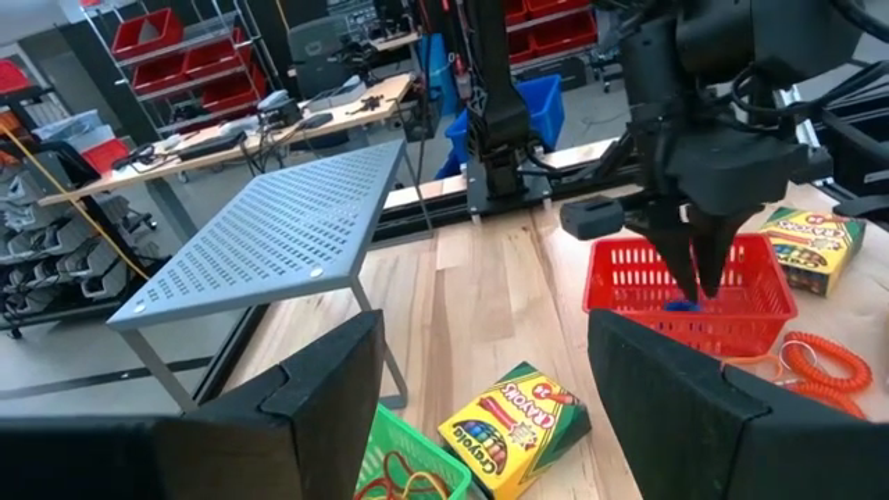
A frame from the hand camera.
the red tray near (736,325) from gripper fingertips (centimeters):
32
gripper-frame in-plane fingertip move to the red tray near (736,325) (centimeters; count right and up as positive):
22, -12
